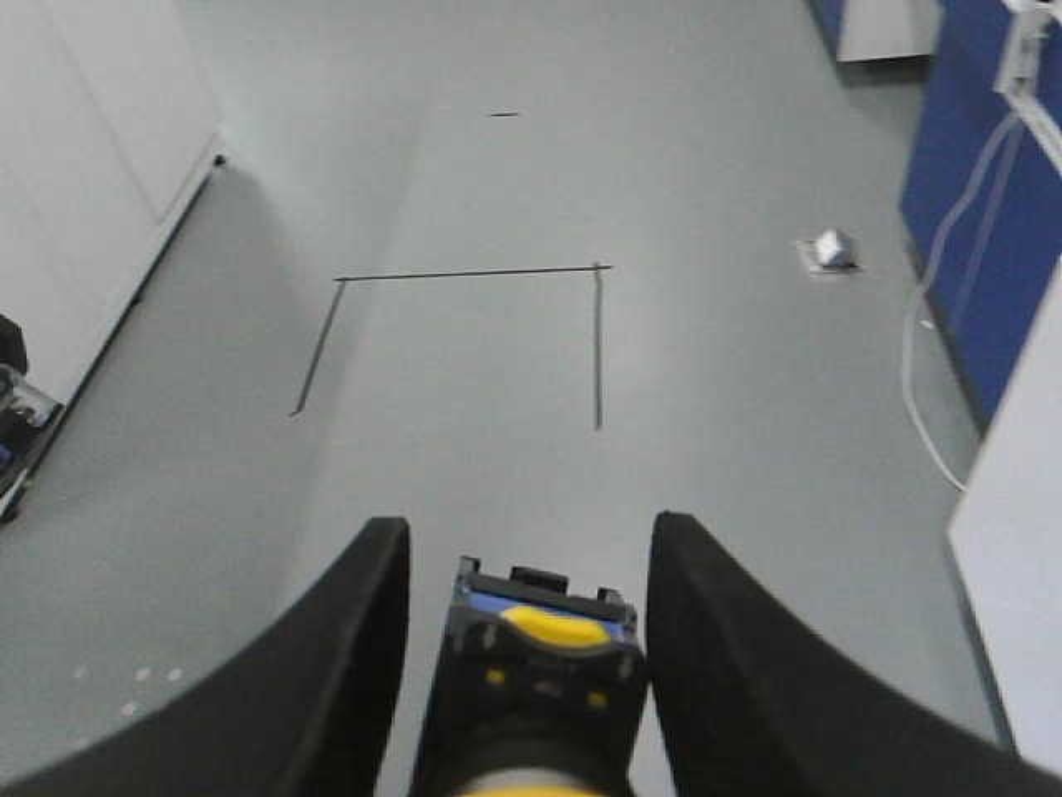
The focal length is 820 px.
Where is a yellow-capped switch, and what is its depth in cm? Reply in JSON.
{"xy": [541, 664], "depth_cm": 11.2}
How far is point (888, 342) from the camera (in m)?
1.622
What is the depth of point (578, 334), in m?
1.733
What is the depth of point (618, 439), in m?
1.518
